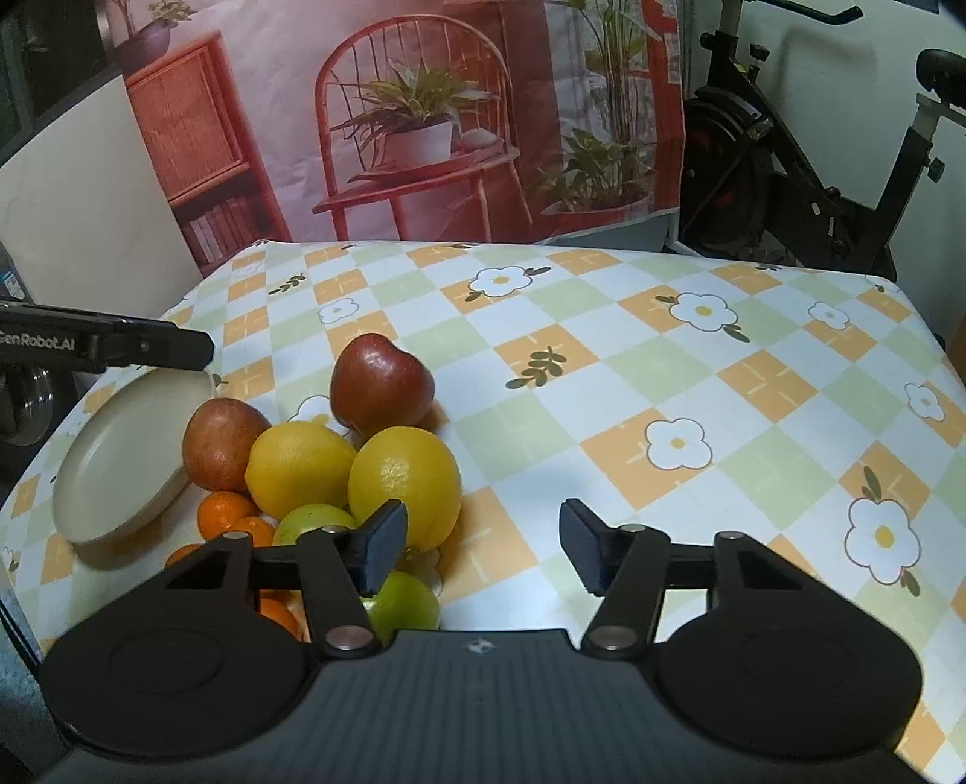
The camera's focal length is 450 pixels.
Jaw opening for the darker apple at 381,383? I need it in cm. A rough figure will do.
~6 centimetres.
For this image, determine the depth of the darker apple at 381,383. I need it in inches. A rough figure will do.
~9 inches.
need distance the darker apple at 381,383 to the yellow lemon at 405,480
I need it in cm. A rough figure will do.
~7 centimetres.
